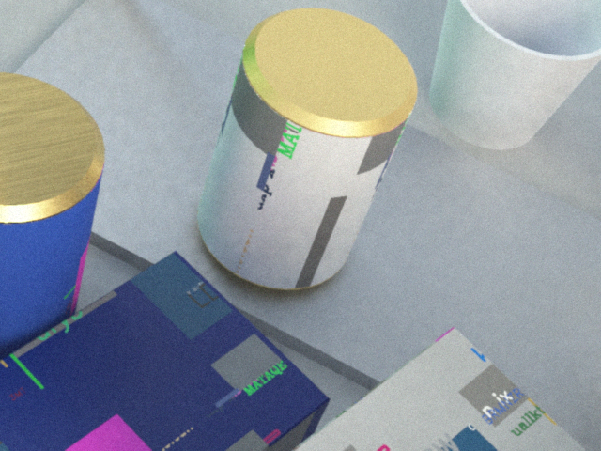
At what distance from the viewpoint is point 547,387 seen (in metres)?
0.589

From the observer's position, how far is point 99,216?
588 millimetres

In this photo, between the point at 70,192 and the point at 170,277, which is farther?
the point at 170,277

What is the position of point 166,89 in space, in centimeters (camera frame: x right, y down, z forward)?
(-6.7, -6.8, 65.0)

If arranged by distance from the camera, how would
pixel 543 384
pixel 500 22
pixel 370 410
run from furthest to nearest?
pixel 500 22 > pixel 543 384 > pixel 370 410

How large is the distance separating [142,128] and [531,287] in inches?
8.04

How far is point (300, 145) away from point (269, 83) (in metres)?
0.027

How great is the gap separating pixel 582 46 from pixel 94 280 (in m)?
0.291

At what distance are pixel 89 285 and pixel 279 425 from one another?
12.1cm

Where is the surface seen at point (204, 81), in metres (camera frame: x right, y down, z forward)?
(-0.049, -0.074, 0.661)

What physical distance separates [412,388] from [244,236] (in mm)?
194

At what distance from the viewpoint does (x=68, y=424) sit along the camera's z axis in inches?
18.98

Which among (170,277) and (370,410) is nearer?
(370,410)

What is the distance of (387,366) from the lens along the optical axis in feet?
1.882

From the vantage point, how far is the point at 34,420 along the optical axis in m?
0.480

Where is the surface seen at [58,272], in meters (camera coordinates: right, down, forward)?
(-0.092, 0.018, 0.491)

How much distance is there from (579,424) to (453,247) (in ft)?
0.348

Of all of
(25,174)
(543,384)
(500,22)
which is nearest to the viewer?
(25,174)

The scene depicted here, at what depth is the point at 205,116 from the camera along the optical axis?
64.5 cm

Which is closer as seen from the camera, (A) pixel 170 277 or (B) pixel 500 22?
(A) pixel 170 277

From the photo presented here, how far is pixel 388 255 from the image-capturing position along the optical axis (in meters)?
0.616

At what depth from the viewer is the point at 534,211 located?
659 millimetres

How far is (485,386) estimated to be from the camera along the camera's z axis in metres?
0.388
